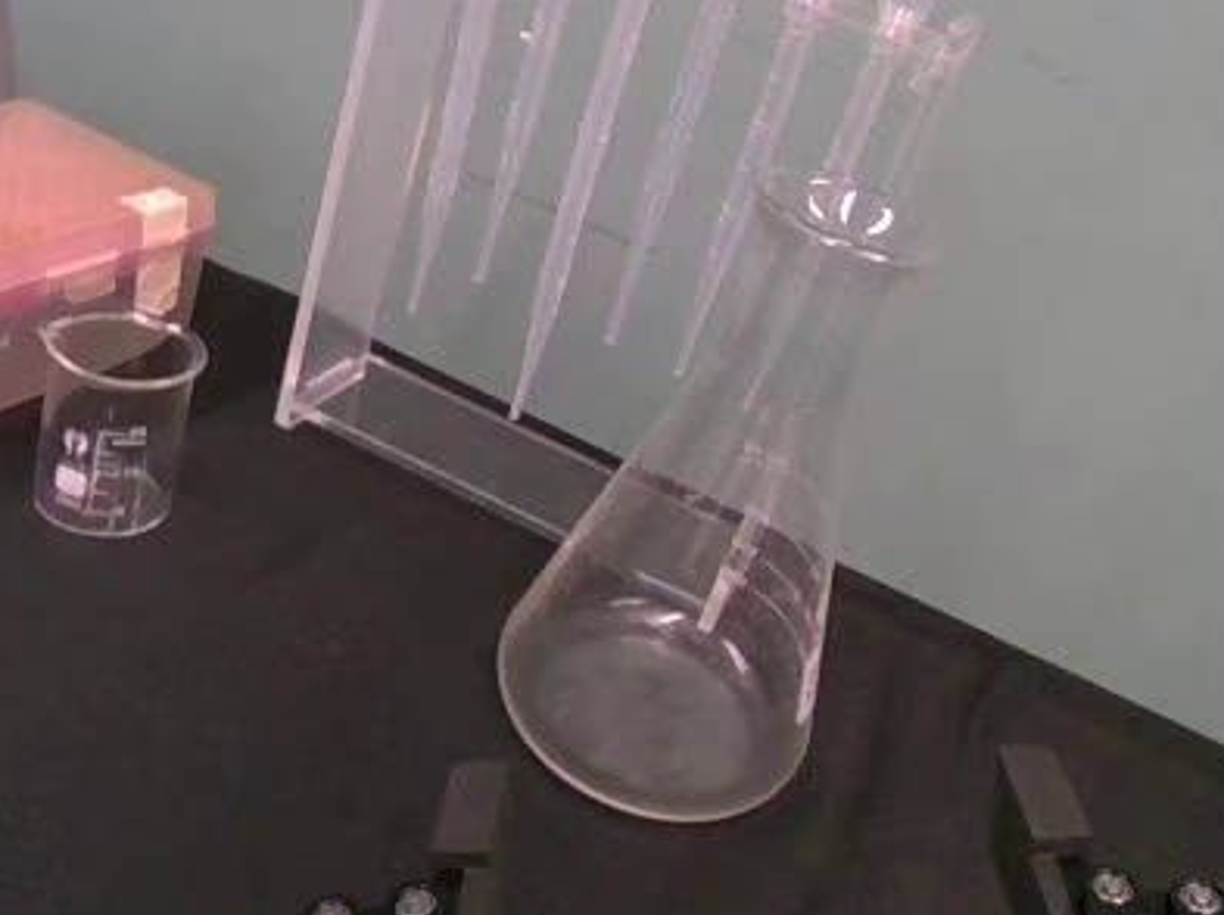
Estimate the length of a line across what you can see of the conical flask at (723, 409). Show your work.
Real size ≈ 15.9 cm
Edge pixels: (624, 811), (782, 174)
Size in the image = √((782 - 624)² + (811 - 174)²) = 656 px
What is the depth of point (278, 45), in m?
0.741
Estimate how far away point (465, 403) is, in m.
0.434
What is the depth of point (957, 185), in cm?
63.1
